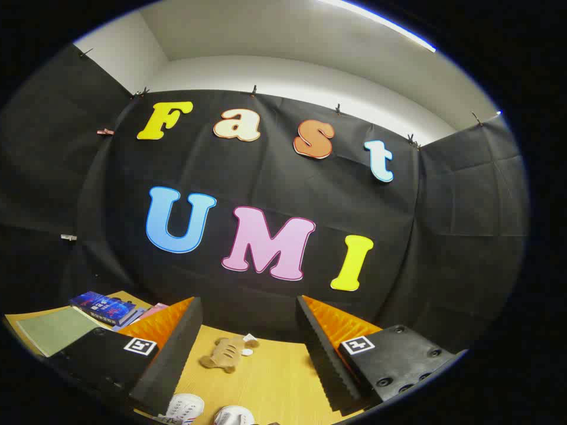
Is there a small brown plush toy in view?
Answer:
yes
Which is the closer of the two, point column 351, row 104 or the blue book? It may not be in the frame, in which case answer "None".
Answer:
the blue book
